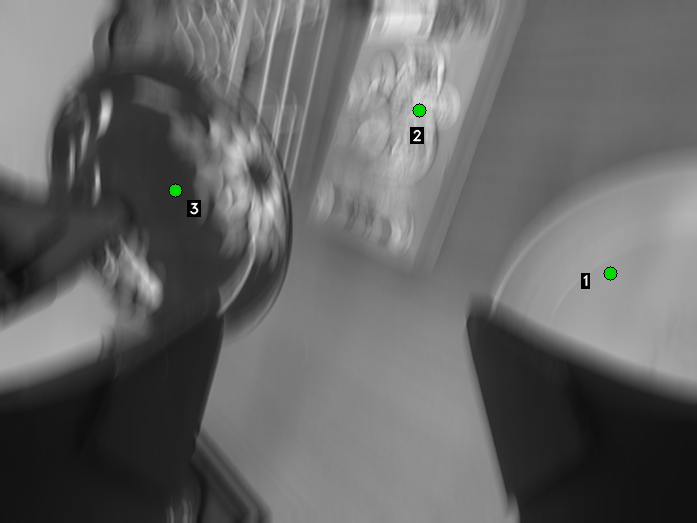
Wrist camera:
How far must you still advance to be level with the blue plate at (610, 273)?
I'd say 66 millimeters.
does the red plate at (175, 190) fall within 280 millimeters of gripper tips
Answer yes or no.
yes
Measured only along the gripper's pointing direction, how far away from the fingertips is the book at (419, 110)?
About 206 millimeters, forward only.
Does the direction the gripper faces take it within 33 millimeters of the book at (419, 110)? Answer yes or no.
no
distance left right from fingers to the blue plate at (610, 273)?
149 millimeters right, more or less.
